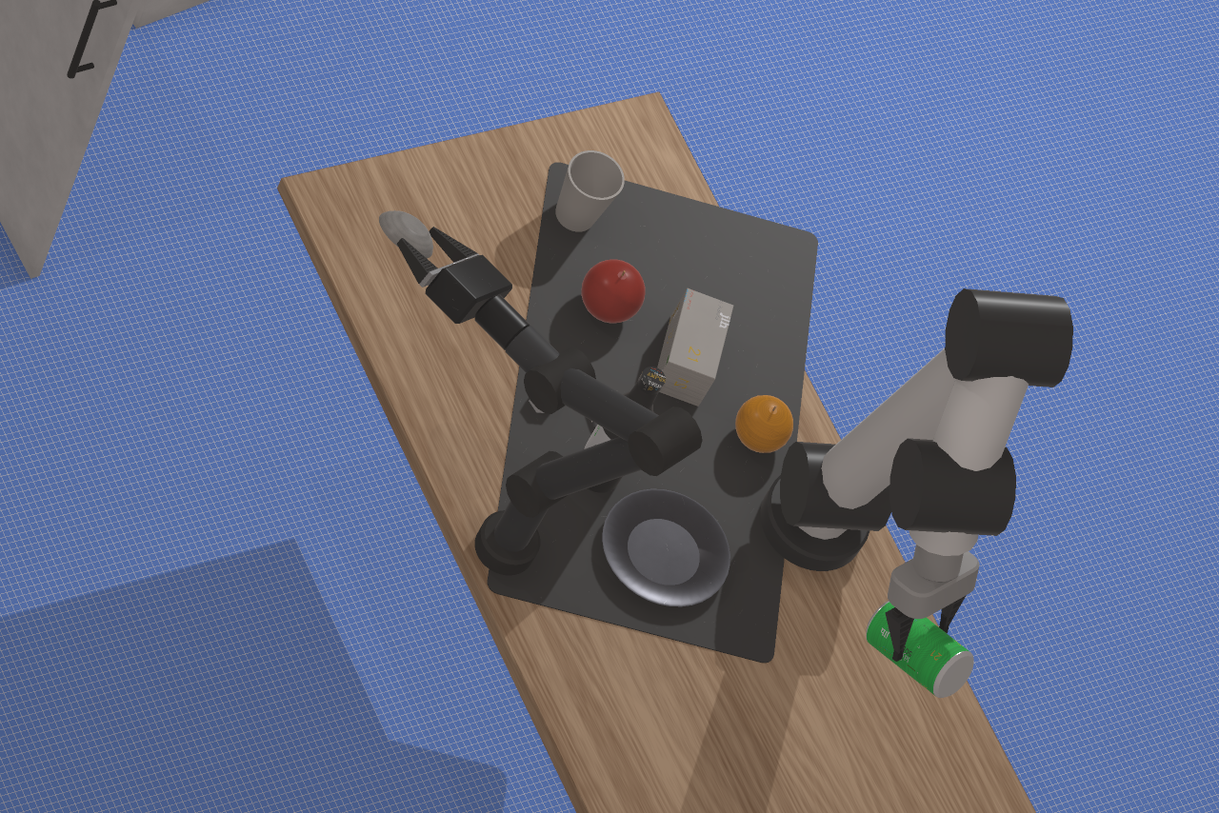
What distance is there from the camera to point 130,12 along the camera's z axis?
5841 millimetres

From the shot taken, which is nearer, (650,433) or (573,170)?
(650,433)

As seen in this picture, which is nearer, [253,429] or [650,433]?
[650,433]

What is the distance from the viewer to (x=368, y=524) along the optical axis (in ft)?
20.73

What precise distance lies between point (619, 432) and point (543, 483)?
19.1 centimetres

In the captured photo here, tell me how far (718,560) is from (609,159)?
0.55 metres

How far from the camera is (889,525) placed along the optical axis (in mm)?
6586

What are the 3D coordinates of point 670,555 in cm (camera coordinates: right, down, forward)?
(7.6, 18.5, 565.7)

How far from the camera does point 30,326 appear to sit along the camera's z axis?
6.32m

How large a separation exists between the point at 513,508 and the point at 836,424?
4.093ft

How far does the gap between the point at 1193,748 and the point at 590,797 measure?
1393 millimetres

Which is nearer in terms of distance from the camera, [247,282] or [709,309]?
[709,309]

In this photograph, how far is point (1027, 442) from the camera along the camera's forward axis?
6739mm

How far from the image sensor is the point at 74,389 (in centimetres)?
628.8

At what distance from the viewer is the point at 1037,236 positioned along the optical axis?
22.796 feet

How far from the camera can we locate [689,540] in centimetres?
567.7

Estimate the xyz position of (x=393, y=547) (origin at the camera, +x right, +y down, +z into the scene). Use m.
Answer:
(-0.299, 0.196, 6.312)
